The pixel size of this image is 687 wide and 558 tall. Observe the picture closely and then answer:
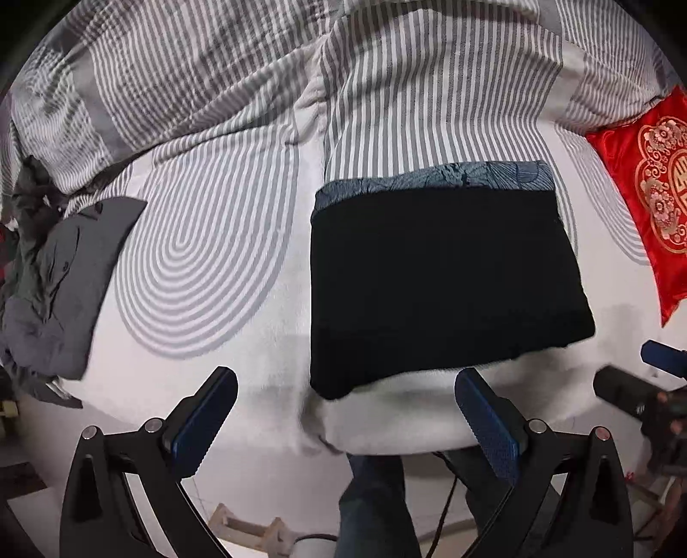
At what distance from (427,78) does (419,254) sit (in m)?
0.297

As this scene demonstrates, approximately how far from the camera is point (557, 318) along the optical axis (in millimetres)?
186

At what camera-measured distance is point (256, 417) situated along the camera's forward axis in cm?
28.4

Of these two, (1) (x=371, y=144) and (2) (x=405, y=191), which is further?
(1) (x=371, y=144)

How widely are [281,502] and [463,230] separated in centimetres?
101.7

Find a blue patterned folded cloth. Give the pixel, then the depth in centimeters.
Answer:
(434, 178), 23.3 centimeters

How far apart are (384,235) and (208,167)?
321 mm

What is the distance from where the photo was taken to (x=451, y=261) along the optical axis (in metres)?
0.217

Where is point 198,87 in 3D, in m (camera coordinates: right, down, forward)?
(-0.232, -0.322, 0.274)

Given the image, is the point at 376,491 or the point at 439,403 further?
the point at 376,491

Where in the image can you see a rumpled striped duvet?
(215,73)

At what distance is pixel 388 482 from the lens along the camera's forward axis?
1.469 feet

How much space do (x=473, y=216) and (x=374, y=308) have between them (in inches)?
5.02

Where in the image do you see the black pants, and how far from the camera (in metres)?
(442, 283), 0.215 metres

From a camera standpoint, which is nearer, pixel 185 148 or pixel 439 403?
pixel 439 403

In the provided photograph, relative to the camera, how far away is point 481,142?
0.323 m

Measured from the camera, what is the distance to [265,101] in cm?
32.3

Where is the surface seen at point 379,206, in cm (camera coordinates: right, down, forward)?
(3.1, -8.1, 24.0)

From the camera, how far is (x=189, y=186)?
13.64 inches

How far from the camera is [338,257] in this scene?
0.239 meters
